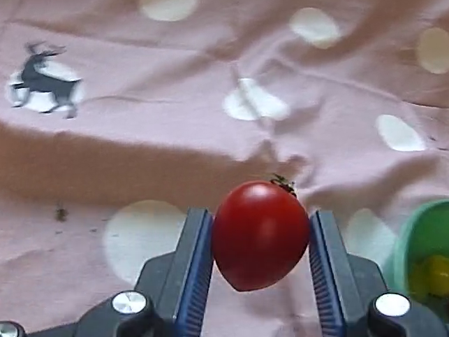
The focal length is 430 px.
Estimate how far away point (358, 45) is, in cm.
57.5
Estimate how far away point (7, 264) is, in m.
0.215
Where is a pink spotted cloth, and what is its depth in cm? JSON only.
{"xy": [140, 50], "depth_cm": 41.4}
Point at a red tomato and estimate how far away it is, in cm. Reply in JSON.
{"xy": [260, 235], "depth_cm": 10.7}
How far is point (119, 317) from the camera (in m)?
0.071
